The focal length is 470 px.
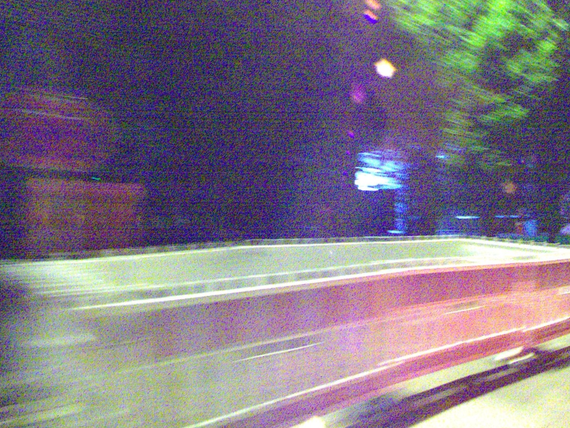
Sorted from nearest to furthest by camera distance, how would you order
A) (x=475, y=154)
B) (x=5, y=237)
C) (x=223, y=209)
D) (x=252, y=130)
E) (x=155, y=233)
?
(x=252, y=130)
(x=223, y=209)
(x=475, y=154)
(x=5, y=237)
(x=155, y=233)

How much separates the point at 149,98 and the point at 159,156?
1055mm

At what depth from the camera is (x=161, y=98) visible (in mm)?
8909

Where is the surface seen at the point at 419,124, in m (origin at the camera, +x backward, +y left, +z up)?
(-10.40, -3.02, 1.94)

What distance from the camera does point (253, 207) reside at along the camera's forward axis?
28.7 feet

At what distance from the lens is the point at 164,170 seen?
8837 millimetres

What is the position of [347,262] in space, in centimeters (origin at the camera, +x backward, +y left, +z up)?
(-635, -84, -62)

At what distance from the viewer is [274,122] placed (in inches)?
290

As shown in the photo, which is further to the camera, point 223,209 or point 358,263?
point 223,209

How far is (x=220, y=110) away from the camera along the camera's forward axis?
7495mm

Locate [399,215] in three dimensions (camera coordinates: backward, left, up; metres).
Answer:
(-12.10, -2.97, -0.03)

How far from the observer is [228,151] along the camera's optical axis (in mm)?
8344

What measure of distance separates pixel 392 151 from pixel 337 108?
552 centimetres

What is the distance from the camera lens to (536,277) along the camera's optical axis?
468cm

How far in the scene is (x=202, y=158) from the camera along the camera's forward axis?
801 cm

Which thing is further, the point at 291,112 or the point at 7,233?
the point at 7,233

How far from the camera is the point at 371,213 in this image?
83.8 ft

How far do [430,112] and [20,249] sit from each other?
38.8ft

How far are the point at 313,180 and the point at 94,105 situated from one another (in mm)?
14633

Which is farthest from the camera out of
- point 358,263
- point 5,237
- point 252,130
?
point 5,237

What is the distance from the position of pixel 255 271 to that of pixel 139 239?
1408 cm

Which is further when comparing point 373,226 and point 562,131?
point 373,226

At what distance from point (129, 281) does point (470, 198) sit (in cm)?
935
